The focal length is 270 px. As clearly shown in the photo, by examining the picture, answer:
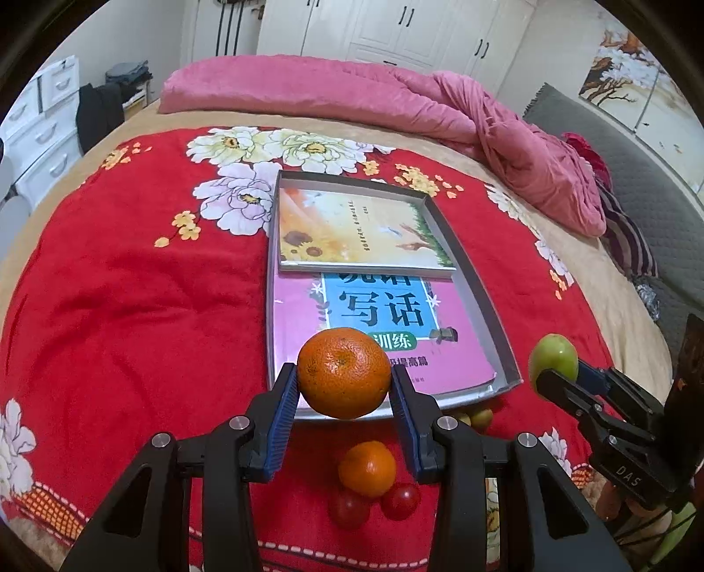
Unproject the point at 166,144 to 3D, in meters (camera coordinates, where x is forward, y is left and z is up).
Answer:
(0.330, 0.309, 0.269)

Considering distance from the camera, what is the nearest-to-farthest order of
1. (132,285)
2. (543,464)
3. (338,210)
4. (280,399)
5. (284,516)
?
(543,464), (280,399), (284,516), (132,285), (338,210)

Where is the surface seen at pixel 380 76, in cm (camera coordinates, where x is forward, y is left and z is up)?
(81.6, -13.9, 91.5)

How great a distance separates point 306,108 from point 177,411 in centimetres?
66.0

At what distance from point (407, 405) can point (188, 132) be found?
1.747ft

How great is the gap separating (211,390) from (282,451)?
129 mm

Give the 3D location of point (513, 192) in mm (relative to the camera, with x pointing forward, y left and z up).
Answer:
(601, -460, 299)

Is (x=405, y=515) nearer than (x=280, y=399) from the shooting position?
No

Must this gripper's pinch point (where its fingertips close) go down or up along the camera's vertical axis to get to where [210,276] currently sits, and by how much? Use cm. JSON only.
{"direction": "up", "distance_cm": 5.8}

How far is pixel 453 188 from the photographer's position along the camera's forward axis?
1.452ft

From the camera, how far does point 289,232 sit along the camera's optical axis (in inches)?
10.90

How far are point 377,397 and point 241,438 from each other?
0.179 ft

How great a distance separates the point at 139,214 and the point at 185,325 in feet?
0.543

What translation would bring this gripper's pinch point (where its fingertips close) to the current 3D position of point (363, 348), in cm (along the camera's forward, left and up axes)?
(-2.4, -0.7, 1.6)

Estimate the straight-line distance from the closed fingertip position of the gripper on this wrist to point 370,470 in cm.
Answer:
8.0

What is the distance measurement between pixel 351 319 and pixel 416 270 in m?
0.101

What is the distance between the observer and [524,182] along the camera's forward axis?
0.554 metres

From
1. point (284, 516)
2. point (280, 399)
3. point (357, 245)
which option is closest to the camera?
point (280, 399)

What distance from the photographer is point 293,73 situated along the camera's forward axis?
1.718 feet

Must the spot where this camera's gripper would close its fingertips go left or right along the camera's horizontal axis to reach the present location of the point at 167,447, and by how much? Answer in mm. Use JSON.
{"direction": "left", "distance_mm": 51}

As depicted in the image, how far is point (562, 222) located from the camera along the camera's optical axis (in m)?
0.599

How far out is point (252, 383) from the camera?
0.190 metres

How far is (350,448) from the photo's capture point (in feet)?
0.591

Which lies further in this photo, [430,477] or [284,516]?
[284,516]

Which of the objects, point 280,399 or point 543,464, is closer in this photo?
point 543,464

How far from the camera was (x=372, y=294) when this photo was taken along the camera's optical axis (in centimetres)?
26.5

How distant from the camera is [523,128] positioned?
47.9 centimetres
